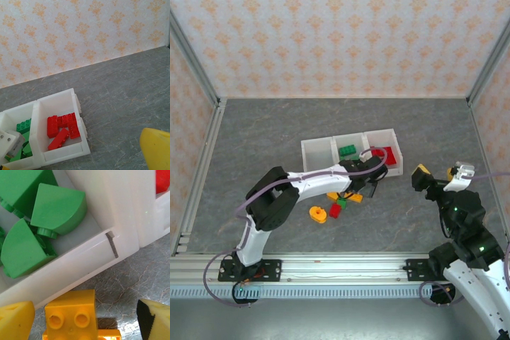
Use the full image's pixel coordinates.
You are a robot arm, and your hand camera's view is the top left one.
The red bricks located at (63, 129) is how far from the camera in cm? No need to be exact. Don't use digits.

Thirty-eight centimetres.

